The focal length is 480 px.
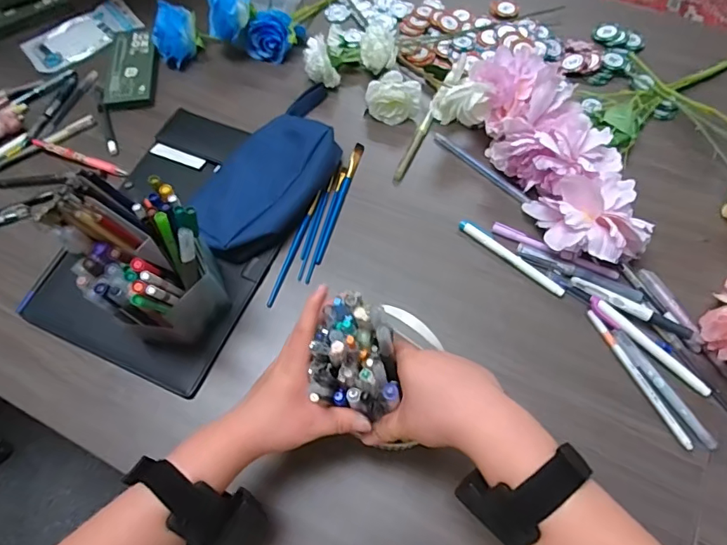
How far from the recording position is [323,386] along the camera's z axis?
37.4 centimetres

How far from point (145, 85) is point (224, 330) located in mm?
399

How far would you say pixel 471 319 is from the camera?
541mm

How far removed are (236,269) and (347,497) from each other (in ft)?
0.901

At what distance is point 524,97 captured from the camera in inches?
22.54

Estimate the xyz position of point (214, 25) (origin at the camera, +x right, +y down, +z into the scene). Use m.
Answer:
(-0.210, -0.348, 0.679)

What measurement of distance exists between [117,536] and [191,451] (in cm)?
6.9

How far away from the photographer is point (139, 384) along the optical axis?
0.506 m

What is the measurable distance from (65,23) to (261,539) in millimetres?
802

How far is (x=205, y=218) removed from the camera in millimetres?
552

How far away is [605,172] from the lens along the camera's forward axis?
534mm

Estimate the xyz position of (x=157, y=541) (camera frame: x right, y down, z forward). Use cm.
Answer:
(-13.6, 17.8, 32.0)

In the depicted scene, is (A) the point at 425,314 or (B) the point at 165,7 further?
(B) the point at 165,7

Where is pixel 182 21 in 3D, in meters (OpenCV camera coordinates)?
(-0.257, -0.356, 0.686)

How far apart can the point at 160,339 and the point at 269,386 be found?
0.193m

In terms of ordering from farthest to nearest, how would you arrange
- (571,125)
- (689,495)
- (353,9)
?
(353,9) > (571,125) > (689,495)

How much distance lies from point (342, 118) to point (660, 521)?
57.6 centimetres

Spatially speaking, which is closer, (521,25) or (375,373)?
(375,373)

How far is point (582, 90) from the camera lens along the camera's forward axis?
2.186ft

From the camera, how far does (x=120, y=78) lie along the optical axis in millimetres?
687

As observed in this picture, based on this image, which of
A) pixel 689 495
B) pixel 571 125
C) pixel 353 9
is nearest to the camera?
pixel 689 495

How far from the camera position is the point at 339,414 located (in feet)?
1.240

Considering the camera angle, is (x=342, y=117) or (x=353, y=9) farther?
(x=353, y=9)
